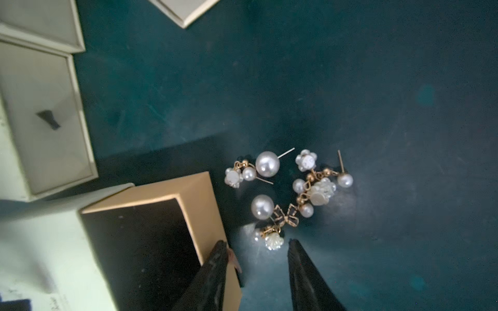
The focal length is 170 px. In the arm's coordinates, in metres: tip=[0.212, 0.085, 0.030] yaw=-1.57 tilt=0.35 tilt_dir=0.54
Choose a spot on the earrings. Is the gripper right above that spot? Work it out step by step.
Earrings: pixel (300, 186)
Going straight down, the gripper lands at: (256, 230)
Offset right in the image ≈ 0.026 m
Offset up in the image ≈ 0.031 m
Image right, in the arm's axes = (cos(yaw), sin(yaw)) = (cos(-1.57), sin(-1.57)) = (0.001, -1.000)
Image up, in the arm's axes = (-sin(yaw), cos(yaw)) = (1.000, 0.001)
Move = offset right · image right + offset up · image up = 0.026 · (0.001, -1.000) + 0.031 · (1.000, 0.001) = (0.031, -0.026) m
Goal = tip + move = (0.212, 0.085) + (0.031, -0.026) = (0.243, 0.059) m
Distance to move = √(0.031² + (-0.026)²) = 0.040 m
Lined up (within 0.02 m)? 0.040 ≥ 0.02, so no
